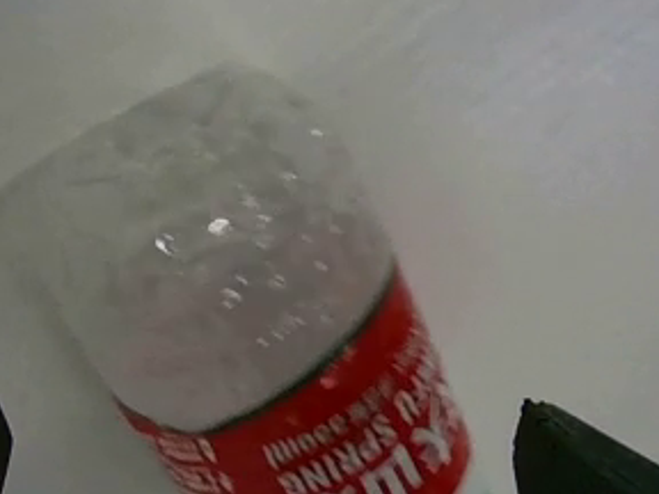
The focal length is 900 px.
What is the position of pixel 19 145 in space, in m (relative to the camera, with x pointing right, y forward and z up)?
(-0.066, 0.188, 0.021)

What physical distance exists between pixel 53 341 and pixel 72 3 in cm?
7.7

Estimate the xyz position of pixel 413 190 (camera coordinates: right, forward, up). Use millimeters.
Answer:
(19, 212, 13)

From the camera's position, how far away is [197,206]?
0.494ft

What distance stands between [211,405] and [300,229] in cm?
3.5

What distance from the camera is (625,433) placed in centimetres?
25.6

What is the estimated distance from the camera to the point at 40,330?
0.205 meters

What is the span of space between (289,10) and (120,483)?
0.409 feet

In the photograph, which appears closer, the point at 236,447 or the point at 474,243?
the point at 236,447

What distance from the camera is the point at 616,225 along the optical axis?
0.748 feet

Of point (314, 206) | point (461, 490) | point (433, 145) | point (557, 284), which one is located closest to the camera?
point (314, 206)

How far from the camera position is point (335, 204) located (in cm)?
15.7

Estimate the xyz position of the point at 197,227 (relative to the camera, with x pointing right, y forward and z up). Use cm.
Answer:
(-2.2, 15.1, 0.3)

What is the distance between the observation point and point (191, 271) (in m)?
0.152

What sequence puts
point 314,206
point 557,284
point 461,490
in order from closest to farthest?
point 314,206, point 461,490, point 557,284

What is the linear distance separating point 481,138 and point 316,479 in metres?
0.091

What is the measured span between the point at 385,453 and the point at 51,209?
0.280 feet

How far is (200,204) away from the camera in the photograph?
0.151m

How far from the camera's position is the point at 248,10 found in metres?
0.188

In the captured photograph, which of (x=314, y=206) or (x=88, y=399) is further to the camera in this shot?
(x=88, y=399)

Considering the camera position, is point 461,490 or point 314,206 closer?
point 314,206

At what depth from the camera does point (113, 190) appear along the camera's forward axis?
0.155 metres
